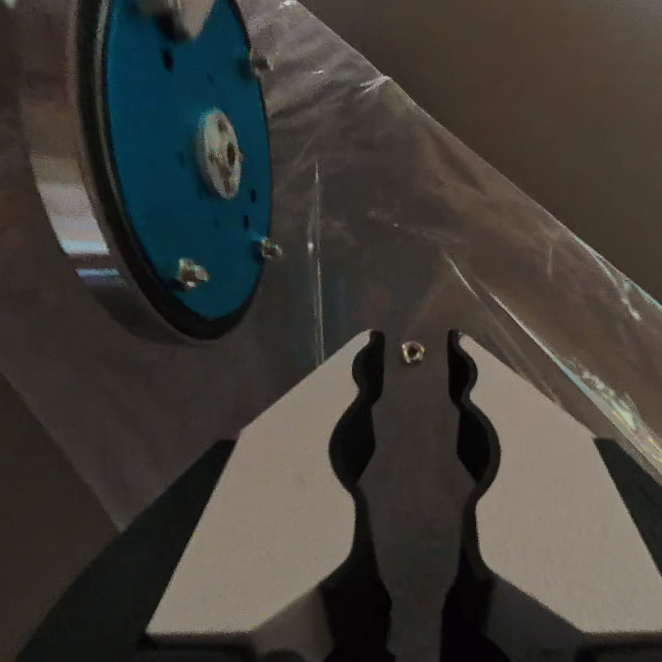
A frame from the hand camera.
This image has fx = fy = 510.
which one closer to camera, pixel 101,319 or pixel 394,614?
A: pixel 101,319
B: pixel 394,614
B
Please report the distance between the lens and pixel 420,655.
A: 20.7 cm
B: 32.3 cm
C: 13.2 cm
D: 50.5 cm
C
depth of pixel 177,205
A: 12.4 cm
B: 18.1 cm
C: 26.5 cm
A
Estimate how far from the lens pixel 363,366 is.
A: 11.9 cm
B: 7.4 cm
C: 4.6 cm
A
